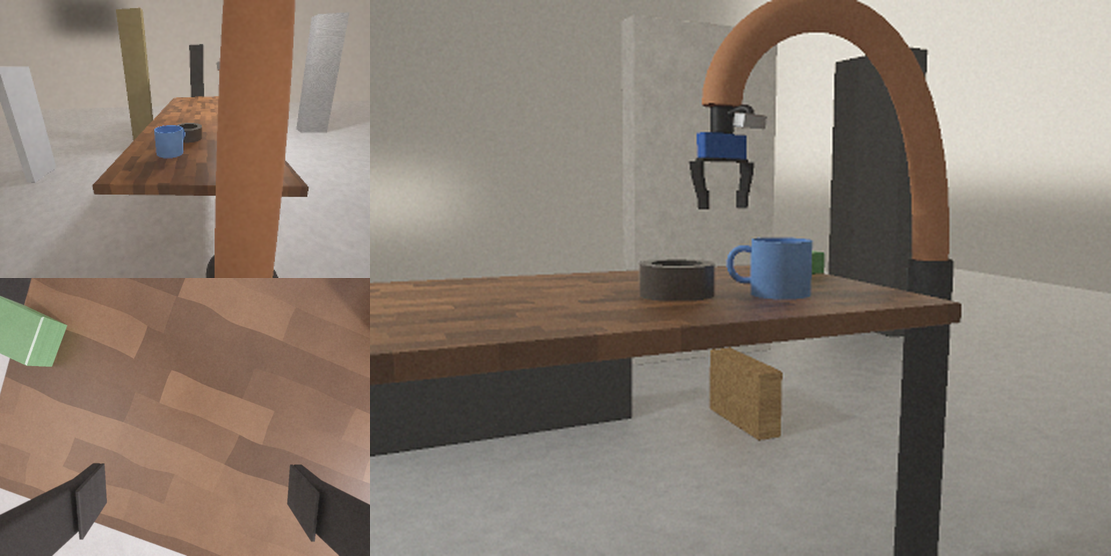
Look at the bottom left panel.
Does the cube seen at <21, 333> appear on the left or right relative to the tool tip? left
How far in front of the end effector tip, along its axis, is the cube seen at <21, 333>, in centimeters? 8.2 cm
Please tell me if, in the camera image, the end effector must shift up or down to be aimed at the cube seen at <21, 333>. up
